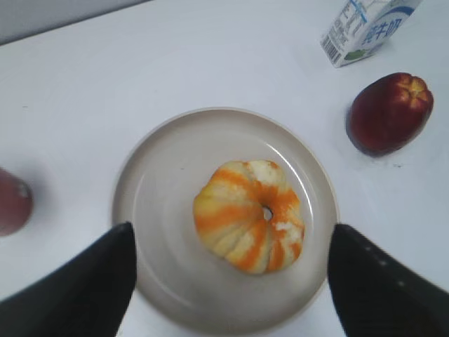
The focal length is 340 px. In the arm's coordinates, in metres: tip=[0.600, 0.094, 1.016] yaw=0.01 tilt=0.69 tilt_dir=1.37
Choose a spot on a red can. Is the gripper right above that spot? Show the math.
Red can: pixel (12, 200)
Going straight down, the gripper lands at: (188, 264)
Offset right in the picture: about -0.161 m
Offset up in the picture: about 0.055 m
Picture right, in the arm's axes = (cos(yaw), sin(yaw)) = (cos(0.01), sin(0.01)) = (1.000, 0.010)
Picture up, in the arm's axes = (-sin(yaw), cos(yaw)) = (-0.010, 1.000)
Move = offset right * picture right + offset up * picture up = -0.161 * (1.000, 0.010) + 0.055 * (-0.010, 1.000) = (-0.162, 0.053) m
New position = tip + move = (0.600, 0.094) + (-0.162, 0.053) = (0.438, 0.147) m
Distance to move = sqrt((-0.162)^2 + 0.053^2) = 0.170 m
Lined up (within 0.02 m)? 0.170 >= 0.02, so no
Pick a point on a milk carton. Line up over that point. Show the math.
Milk carton: pixel (366, 27)
Going straight down, the gripper lands at: (188, 264)
Offset right in the picture: about 0.181 m
Offset up in the picture: about 0.251 m
Picture right, in the arm's axes = (cos(yaw), sin(yaw)) = (cos(0.01), sin(0.01)) = (1.000, 0.010)
Picture up, in the arm's axes = (-sin(yaw), cos(yaw)) = (-0.010, 1.000)
Move = offset right * picture right + offset up * picture up = 0.181 * (1.000, 0.010) + 0.251 * (-0.010, 1.000) = (0.178, 0.253) m
New position = tip + move = (0.600, 0.094) + (0.178, 0.253) = (0.778, 0.347) m
Distance to move = sqrt(0.178^2 + 0.253^2) = 0.309 m
Lined up already (within 0.02 m)? 0.309 >= 0.02, so no
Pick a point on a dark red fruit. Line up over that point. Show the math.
Dark red fruit: pixel (389, 113)
Going straight down, the gripper lands at: (188, 264)
Offset right in the picture: about 0.191 m
Offset up in the picture: about 0.147 m
Picture right, in the arm's axes = (cos(yaw), sin(yaw)) = (cos(0.01), sin(0.01)) = (1.000, 0.010)
Picture up, in the arm's axes = (-sin(yaw), cos(yaw)) = (-0.010, 1.000)
Move = offset right * picture right + offset up * picture up = 0.191 * (1.000, 0.010) + 0.147 * (-0.010, 1.000) = (0.190, 0.149) m
New position = tip + move = (0.600, 0.094) + (0.190, 0.149) = (0.790, 0.243) m
Distance to move = sqrt(0.190^2 + 0.149^2) = 0.241 m
Lined up already (within 0.02 m)? 0.241 >= 0.02, so no
